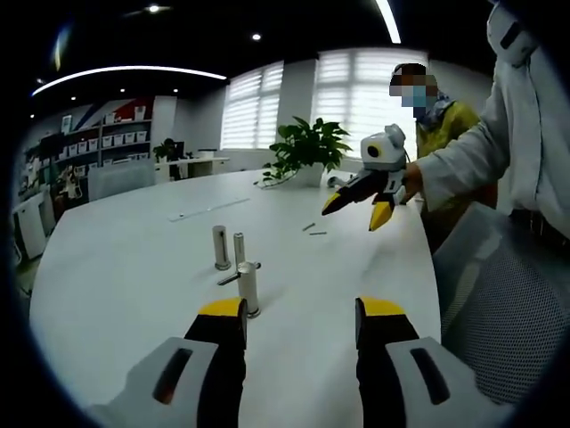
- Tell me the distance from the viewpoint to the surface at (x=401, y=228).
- 0.48 metres
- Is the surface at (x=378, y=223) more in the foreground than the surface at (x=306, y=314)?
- no
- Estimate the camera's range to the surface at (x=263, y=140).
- 3.21 metres
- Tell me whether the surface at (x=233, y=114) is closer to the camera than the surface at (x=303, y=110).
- no
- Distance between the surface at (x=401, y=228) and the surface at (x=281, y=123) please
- 2.91 metres
